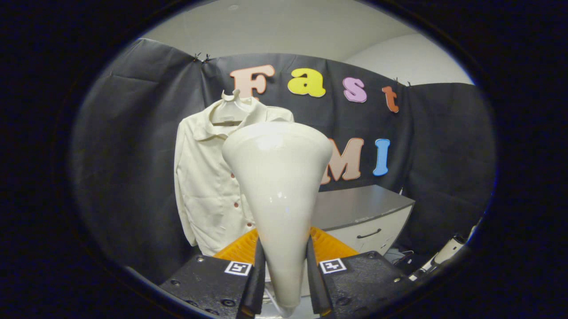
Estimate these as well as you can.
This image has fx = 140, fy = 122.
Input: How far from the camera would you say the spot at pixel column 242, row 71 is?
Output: It's roughly 24.0 in from the lens.
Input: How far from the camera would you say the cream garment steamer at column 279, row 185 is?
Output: It's roughly 3.9 in from the lens.
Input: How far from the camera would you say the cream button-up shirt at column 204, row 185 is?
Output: It's roughly 14.0 in from the lens.
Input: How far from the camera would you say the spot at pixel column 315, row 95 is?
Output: It's roughly 26.9 in from the lens.
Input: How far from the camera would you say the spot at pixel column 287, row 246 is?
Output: It's roughly 3.5 in from the lens.
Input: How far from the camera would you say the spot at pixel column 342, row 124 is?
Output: It's roughly 28.6 in from the lens.
